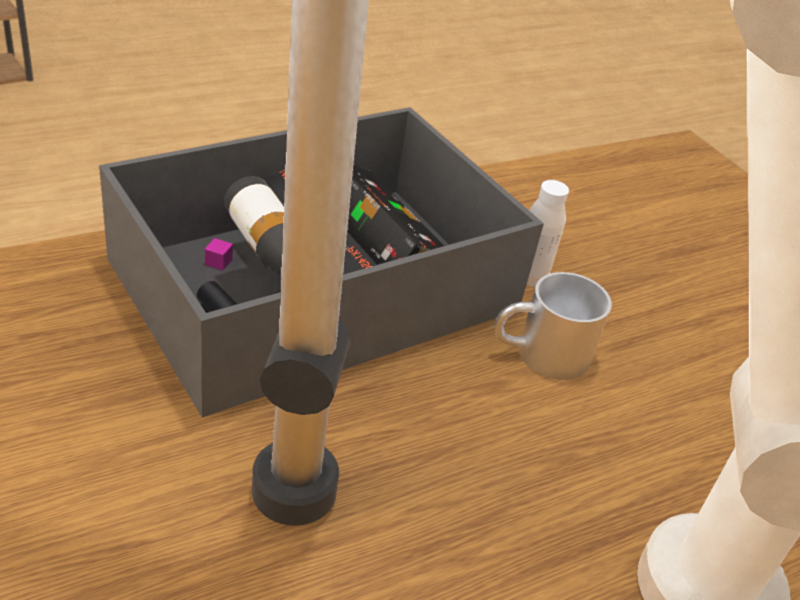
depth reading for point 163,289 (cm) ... 84.7
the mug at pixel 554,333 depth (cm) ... 91.9
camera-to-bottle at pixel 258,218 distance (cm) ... 90.2
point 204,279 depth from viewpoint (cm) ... 99.7
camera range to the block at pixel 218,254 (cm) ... 100.0
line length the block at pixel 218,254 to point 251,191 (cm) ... 10.8
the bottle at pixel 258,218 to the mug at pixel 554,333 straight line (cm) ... 31.6
